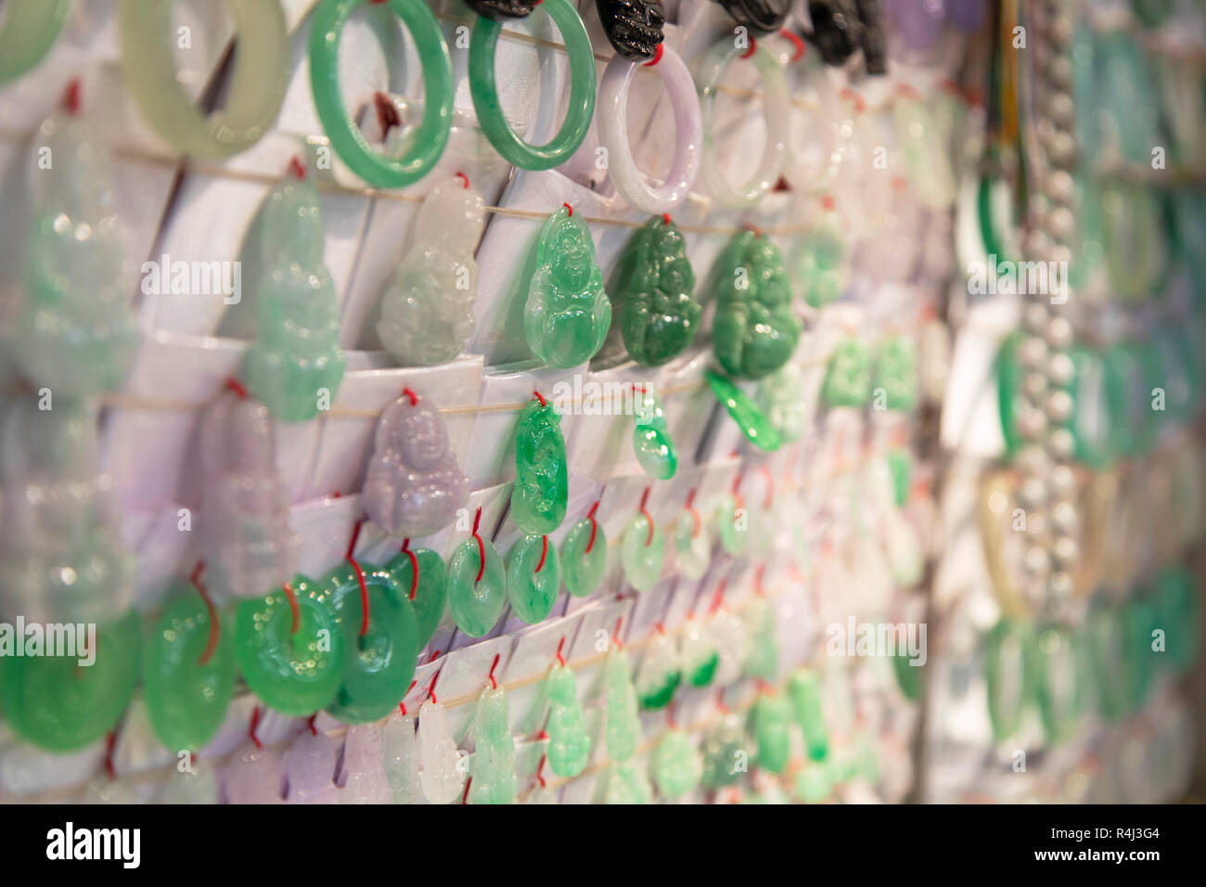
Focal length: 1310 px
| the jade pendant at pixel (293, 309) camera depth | 39.6 centimetres |
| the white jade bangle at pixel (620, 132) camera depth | 47.7 centimetres |
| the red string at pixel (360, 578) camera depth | 43.8 centimetres |
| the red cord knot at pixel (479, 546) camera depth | 47.7 centimetres |
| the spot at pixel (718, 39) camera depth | 53.4 centimetres |
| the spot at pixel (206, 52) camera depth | 38.6 centimetres |
